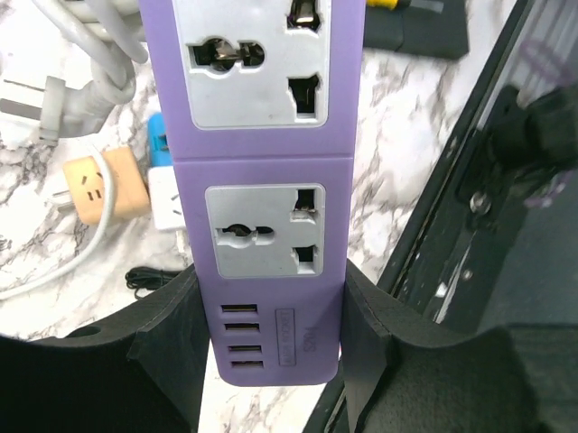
### the depth at the surface at (238, 72)? (Unit: centimeters) Round it. Answer in JSON.
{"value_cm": 8}

### From this vantage point, how far off is the surface at (501, 305)? (Unit: centimeters) Round it. Answer in JSON.
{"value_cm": 47}

### Is it the surface at (302, 180) or the surface at (452, 23) that's closer to the camera? Answer in JSON.
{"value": "surface at (302, 180)"}

### Which of these two is further from the camera: the surface at (393, 185), the surface at (312, 334)? Answer in JSON.
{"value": "surface at (393, 185)"}

### what is distance between the surface at (393, 185) and the surface at (302, 180)
(Unit: centimeters) Round it. Answer in JSON.
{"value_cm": 37}

